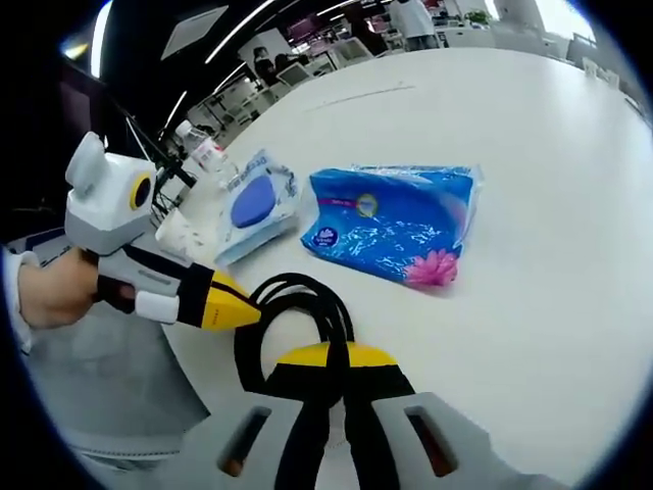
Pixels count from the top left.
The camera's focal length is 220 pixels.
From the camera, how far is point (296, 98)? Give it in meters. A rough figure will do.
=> 0.68 meters
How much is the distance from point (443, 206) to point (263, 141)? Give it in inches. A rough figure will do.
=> 20 inches
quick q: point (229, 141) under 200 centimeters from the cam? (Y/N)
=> N
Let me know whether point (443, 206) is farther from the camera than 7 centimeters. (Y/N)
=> Y
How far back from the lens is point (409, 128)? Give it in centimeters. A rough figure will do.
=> 23 centimeters
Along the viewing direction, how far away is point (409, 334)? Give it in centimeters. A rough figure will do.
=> 11 centimeters
